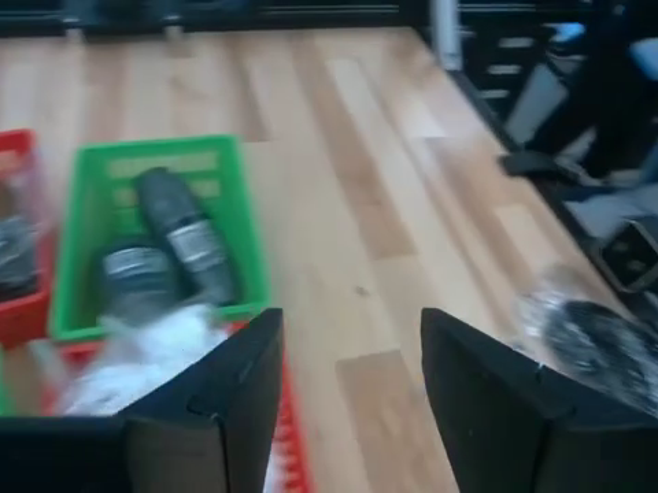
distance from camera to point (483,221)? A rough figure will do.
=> I'd say 39 centimeters.
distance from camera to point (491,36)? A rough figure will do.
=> I'd say 62 centimeters.
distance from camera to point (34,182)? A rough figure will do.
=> I'd say 29 centimeters.
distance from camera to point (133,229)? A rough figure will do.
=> I'd say 33 centimeters.
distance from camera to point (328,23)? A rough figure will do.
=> I'd say 57 centimeters.
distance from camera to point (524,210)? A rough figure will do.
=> I'd say 40 centimeters.
